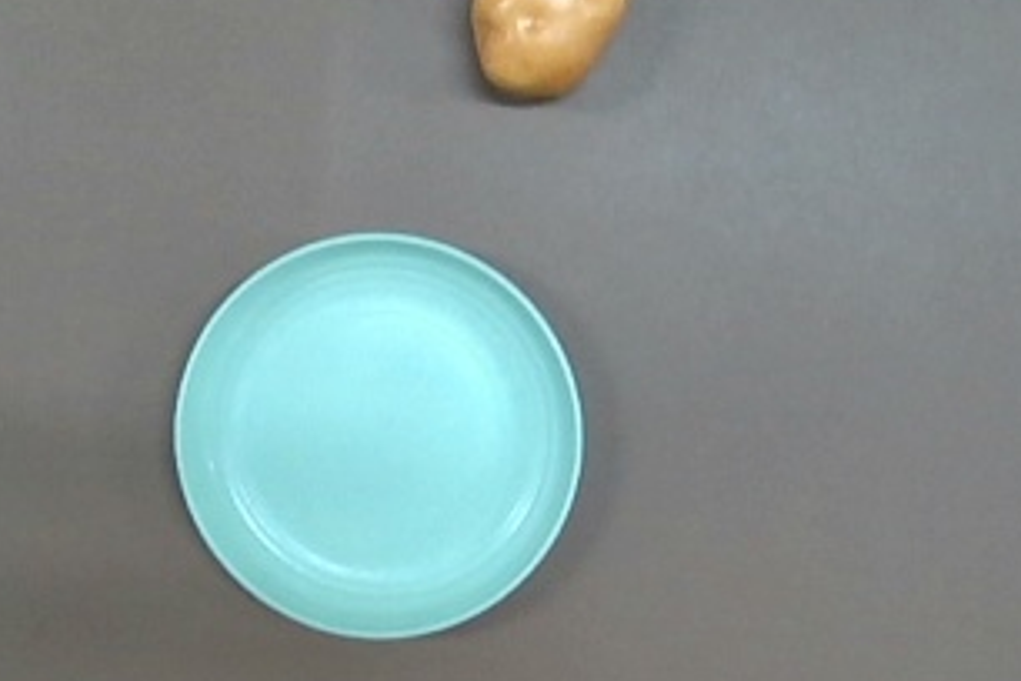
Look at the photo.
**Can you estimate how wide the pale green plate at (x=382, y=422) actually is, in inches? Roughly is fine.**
8 inches

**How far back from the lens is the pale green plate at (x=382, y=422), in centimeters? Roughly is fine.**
64 centimeters

